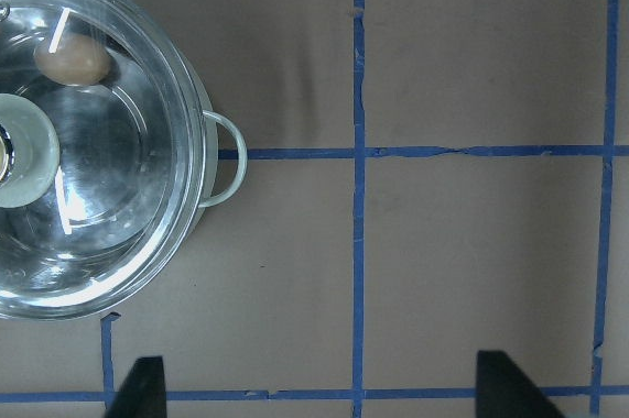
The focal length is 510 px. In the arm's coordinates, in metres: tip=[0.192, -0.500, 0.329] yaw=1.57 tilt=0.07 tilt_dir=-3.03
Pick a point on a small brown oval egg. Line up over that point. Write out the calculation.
Small brown oval egg: at (79, 62)
Where the gripper would land: (295, 233)
Gap right in the image ≈ -0.170 m
Gap up in the image ≈ 0.148 m
Image right, in the arm's axes = (cos(yaw), sin(yaw)) = (cos(1.57), sin(1.57)) = (0.001, 1.000)
Image up, in the arm's axes = (-sin(yaw), cos(yaw)) = (-1.000, 0.001)
Move = gap right × image right + gap up × image up = -0.170 × (0.001, 1.000) + 0.148 × (-1.000, 0.001) = (-0.148, -0.170) m
Target = tip + move = (0.192, -0.500) + (-0.148, -0.170) = (0.044, -0.670) m
Length of the move = √((-0.148)² + (-0.170)²) = 0.225 m
Lined up before the move (within 0.02 m)? 0.225 ≥ 0.02, so no
